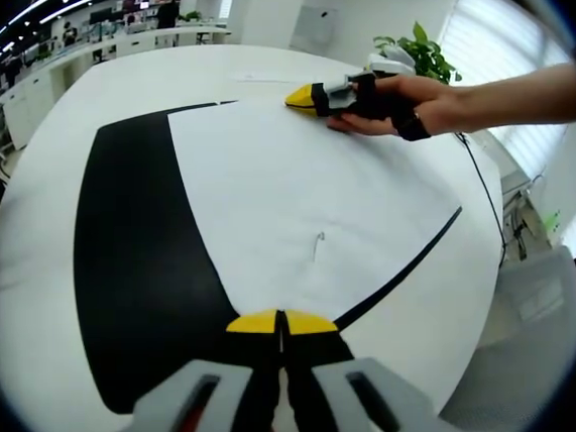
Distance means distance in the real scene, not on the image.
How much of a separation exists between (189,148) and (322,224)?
0.153 meters

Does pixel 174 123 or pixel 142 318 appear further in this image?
pixel 174 123

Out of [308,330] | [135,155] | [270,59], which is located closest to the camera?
[308,330]

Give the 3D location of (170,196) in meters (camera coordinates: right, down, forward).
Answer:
(-0.097, -0.016, 0.157)

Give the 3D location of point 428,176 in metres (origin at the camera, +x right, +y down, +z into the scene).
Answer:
(0.223, -0.062, 0.281)

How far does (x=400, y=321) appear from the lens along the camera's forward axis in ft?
0.456

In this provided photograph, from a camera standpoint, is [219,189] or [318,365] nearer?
[318,365]

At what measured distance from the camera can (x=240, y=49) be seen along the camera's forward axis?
0.636 m

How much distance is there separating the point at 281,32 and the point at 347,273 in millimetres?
3130

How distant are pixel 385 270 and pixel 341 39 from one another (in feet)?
10.626

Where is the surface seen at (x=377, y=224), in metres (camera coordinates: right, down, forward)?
(0.083, 0.008, 0.185)

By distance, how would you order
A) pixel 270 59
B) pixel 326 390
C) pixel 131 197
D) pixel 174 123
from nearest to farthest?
pixel 326 390 → pixel 131 197 → pixel 174 123 → pixel 270 59

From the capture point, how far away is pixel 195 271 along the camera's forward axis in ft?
0.418

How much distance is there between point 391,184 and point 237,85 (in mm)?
325

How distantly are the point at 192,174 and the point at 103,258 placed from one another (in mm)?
107

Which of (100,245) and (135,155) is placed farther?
(135,155)

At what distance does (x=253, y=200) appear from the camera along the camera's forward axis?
17.2 centimetres

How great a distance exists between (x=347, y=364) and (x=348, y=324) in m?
0.077

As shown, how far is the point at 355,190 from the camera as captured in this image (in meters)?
0.208

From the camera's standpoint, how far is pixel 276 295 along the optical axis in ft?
0.420

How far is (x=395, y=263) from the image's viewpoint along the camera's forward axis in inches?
6.35

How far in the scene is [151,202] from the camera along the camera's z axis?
148mm

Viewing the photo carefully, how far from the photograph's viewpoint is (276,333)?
90 mm
